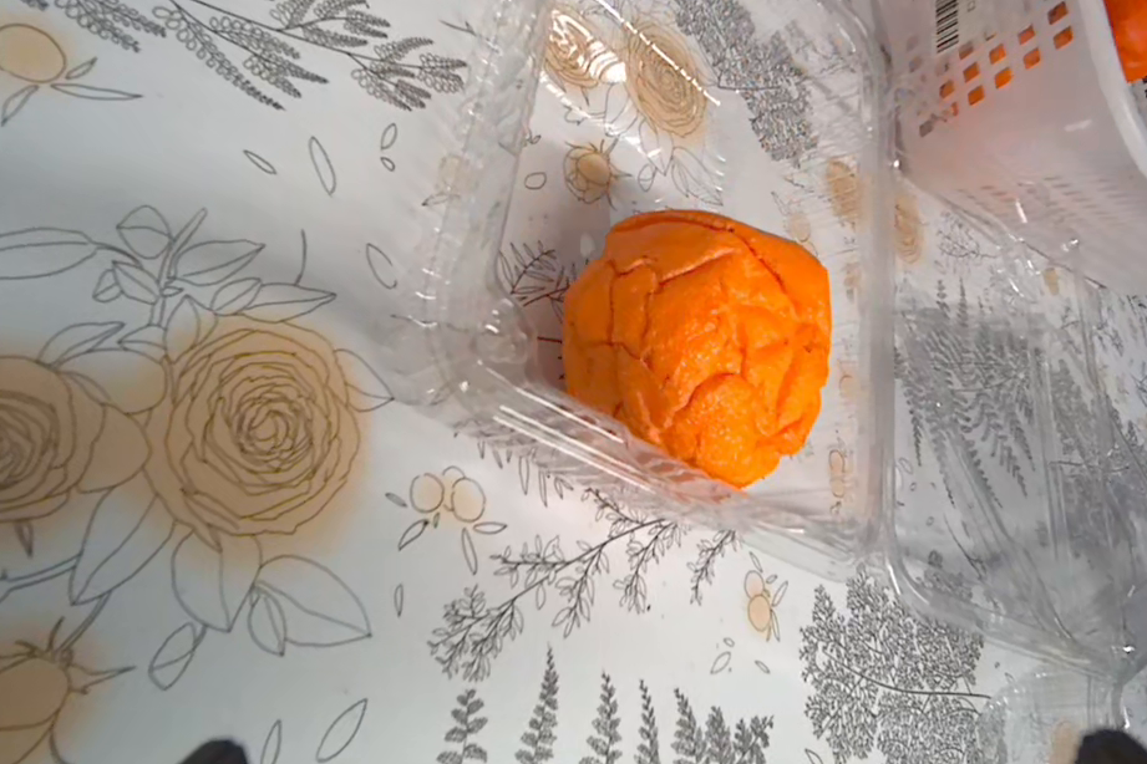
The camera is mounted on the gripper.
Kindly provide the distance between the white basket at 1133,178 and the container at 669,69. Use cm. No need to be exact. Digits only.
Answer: 18
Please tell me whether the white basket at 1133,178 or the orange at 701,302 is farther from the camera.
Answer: white basket
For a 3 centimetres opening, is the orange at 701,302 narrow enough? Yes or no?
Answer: no
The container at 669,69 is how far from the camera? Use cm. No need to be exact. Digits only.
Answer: 29
